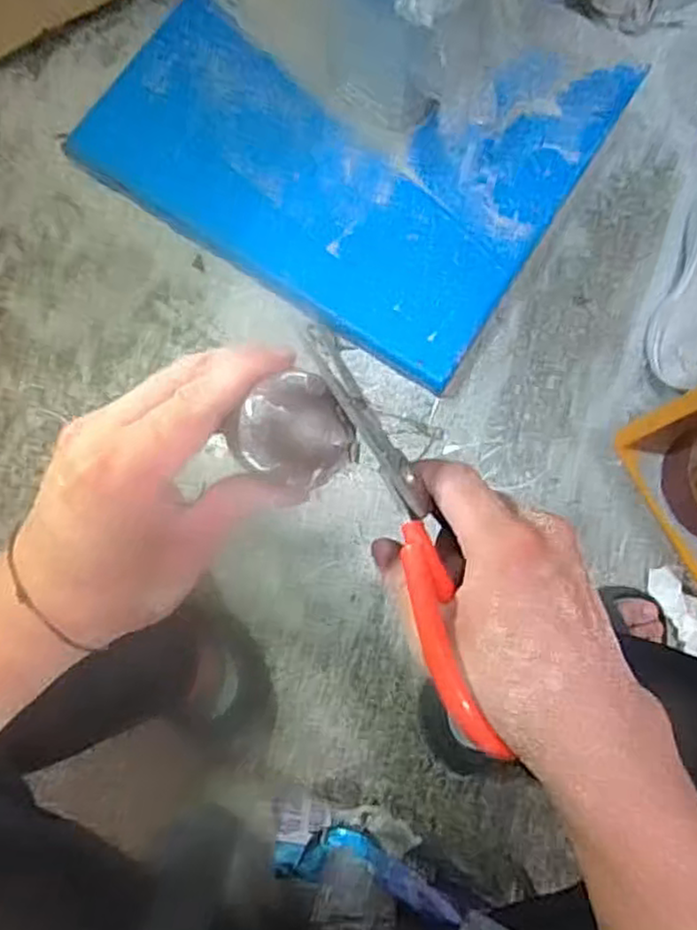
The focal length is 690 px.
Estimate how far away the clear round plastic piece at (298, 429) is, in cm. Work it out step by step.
Opposite edges: (259, 382), (324, 484)
Actual size ≈ 4.6 cm
Size in the image = √((324 - 259)² + (484 - 382)²) = 121 px
Distance from the camera = focal length × actual size / size in the image = 690 × 4.6 / 121 = 26.2 cm
